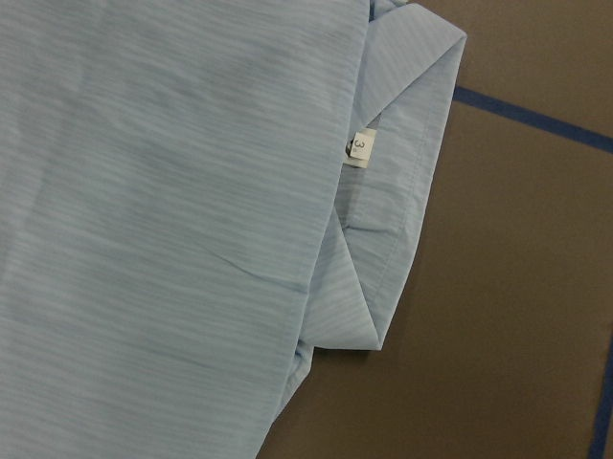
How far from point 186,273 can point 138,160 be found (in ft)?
0.227

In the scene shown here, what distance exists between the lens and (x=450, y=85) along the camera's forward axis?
271 mm

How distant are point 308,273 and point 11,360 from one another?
0.163 m

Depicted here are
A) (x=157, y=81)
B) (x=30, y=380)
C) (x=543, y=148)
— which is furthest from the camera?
(x=543, y=148)

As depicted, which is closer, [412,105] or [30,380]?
[30,380]

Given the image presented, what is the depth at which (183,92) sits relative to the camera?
0.257 m

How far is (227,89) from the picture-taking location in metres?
0.260

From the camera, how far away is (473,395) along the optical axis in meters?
0.256

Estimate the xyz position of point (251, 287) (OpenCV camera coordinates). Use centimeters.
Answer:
(-3.2, 3.3, 24.9)

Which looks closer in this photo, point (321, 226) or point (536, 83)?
point (321, 226)

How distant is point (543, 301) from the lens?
0.268 m

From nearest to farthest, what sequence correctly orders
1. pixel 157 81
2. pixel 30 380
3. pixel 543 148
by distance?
pixel 30 380, pixel 157 81, pixel 543 148

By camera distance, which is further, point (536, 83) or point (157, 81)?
point (536, 83)

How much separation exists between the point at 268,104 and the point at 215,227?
79 mm

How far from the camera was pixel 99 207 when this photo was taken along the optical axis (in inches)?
9.62

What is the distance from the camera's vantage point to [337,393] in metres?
0.248

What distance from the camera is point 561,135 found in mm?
282

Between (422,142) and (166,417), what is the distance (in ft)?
0.699

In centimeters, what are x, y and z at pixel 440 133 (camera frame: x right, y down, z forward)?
(8.1, -5.8, 27.0)

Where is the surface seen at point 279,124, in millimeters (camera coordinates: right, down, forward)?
(-17, -61, 261)

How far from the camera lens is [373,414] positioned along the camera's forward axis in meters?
0.249

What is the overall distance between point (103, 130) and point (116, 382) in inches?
5.44

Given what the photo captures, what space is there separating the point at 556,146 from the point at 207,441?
0.272m
